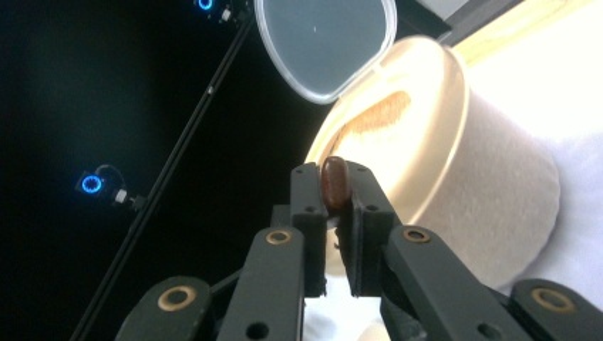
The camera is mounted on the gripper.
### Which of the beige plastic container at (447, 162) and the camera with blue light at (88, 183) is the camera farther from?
Of the beige plastic container at (447, 162) and the camera with blue light at (88, 183), the one with the larger depth is the camera with blue light.

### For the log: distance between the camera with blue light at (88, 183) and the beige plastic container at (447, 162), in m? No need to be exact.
Between the camera with blue light at (88, 183) and the beige plastic container at (447, 162), the distance is 1.22 meters.

